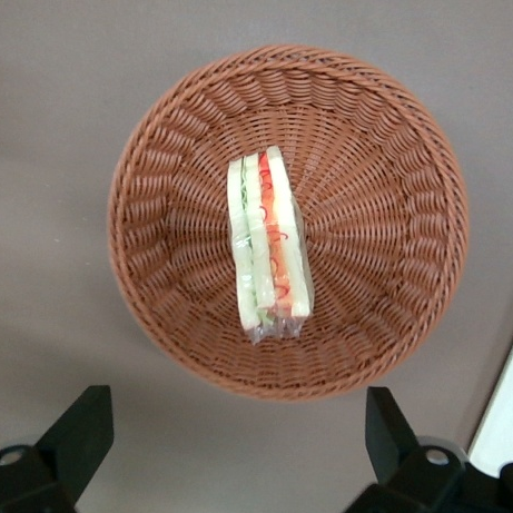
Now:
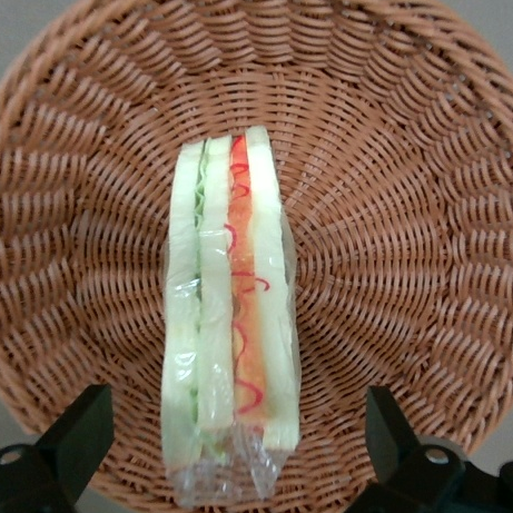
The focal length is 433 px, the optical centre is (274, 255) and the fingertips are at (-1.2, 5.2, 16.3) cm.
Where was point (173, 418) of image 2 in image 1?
[244, 306]
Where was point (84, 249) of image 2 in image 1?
[174, 233]
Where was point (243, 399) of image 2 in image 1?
[279, 292]
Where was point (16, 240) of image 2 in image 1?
[138, 230]
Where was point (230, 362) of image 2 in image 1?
[271, 275]
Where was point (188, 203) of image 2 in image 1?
[238, 196]
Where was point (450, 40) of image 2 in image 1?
[377, 85]
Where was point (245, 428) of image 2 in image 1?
[282, 307]
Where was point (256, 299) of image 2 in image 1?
[281, 244]
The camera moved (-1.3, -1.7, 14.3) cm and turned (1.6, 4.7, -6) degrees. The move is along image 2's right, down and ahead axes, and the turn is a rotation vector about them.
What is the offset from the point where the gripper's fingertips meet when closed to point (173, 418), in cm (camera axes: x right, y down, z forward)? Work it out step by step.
Same point in image 1: (244, 306)
Lens distortion: small
Corrected for the turn = (244, 306) rotated by (-1.6, -4.7, 6) degrees = (202, 313)
Shift in y = 313 - 418 = -105 px
Pixels from centre = 313 - 255 = 58 px
Depth = (focal length × move down - pixels from centre × move ahead) / shift = (433 × (-1.7) - 58 × 14.3) / (-105) = (-736.1 - 829.4) / (-105) = -1565.5 / (-105) = 14.9 cm
Right of the camera = (x - centre x) × depth / focal length = (173 - 274) × 14.9 / 433 = -3.5 cm
Down from the camera = (y - centre y) × depth / focal length = (418 - 255) × 14.9 / 433 = 5.6 cm
Offset = (right, down, depth) - fingertips = (-3.5, 5.6, 14.9) - (-1.2, 5.2, 16.3) = (-2.3, 0.4, -1.4) cm
If I closed now, would that point be between the fingertips? maybe
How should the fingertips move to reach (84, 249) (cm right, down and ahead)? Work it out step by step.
Same point in image 1: (174, 233)
Lens distortion: small
Corrected for the turn = (174, 233) rotated by (-1.6, -4.7, 6) degrees = (138, 232)
Shift in x = 138 - 84 = 54 px
Pixels from centre = 138 - 274 = -136 px
Depth = (focal length × move right - pixels from centre × move ahead) / shift = (433 × (-1.3) - (-136) × 14.3) / 54 = (-562.9 - (-1944.8)) / 54 = 1381.9 / 54 = 25.6 cm
Right of the camera = (x - centre x) × depth / focal length = (84 - 274) × 25.6 / 433 = -11.2 cm
Down from the camera = (y - centre y) × depth / focal length = (249 - 255) × 25.6 / 433 = -0.4 cm
Offset = (right, down, depth) - fingertips = (-11.2, -0.4, 25.6) - (-1.2, 5.2, 16.3) = (-10.0, -5.6, 9.3) cm
If I closed now, would that point be between the fingertips? no
